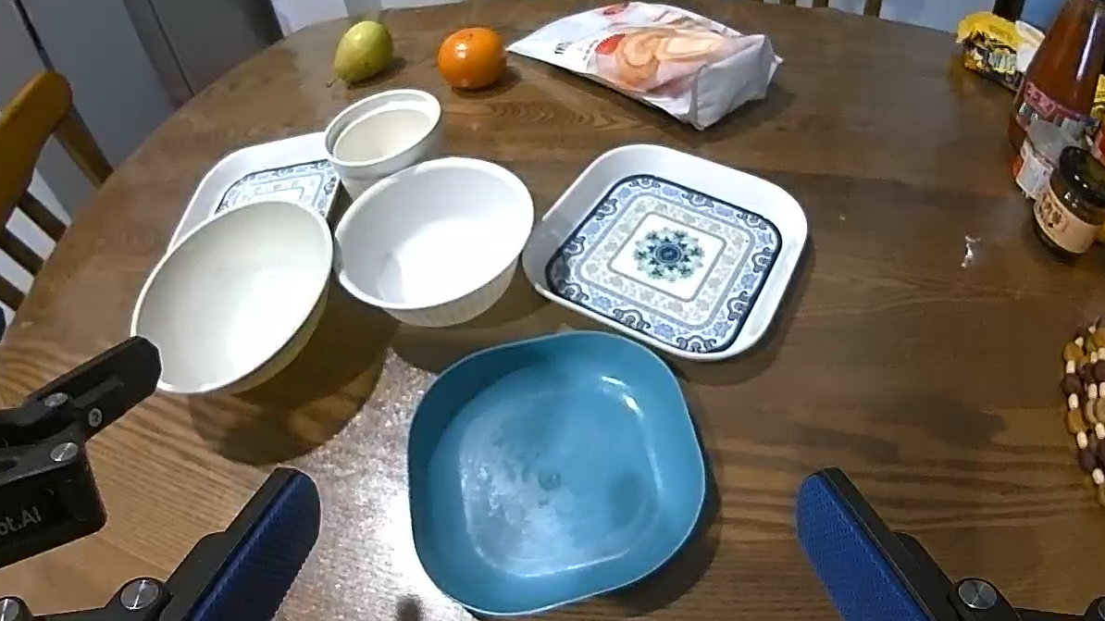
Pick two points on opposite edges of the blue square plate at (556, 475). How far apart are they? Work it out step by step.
Real span ≈ 13.6 cm
Opposite edges: (409, 507), (699, 435)
Apparent span = sqrt((699 - 409)^2 + (507 - 435)^2) = 299 px
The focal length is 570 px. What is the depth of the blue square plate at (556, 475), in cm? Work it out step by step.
Depth = focal length * real span / apparent span = 570 * 13.6 / 299 = 25.9 cm
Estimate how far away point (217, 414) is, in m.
0.301
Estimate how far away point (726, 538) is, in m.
0.239
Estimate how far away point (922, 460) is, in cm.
24.5
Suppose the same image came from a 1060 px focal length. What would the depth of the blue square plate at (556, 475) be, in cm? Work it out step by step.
Depth = focal length * real span / apparent span = 1060 * 13.6 / 299 = 48.2 cm
